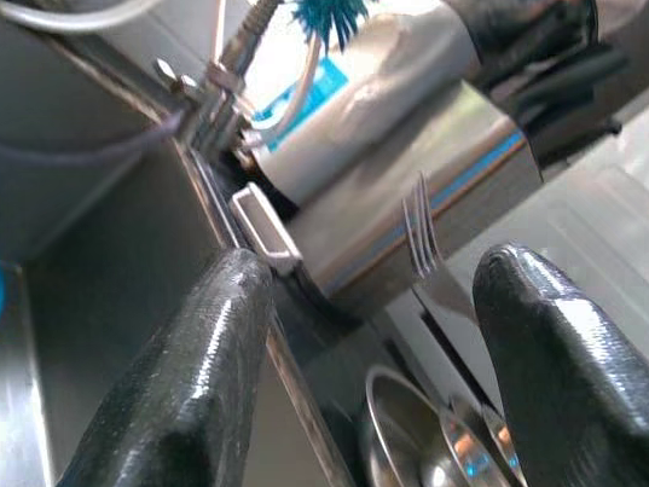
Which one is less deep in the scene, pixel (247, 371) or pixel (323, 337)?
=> Pixel (247, 371) is the nearer one.
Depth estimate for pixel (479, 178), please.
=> That's 406 millimeters.
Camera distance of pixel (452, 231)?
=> Its depth is about 436 millimeters.
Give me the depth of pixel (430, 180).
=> Roughly 408 millimeters.
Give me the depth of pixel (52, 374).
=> Its depth is about 406 millimeters.
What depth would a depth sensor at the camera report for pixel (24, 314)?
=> Close to 442 millimeters.
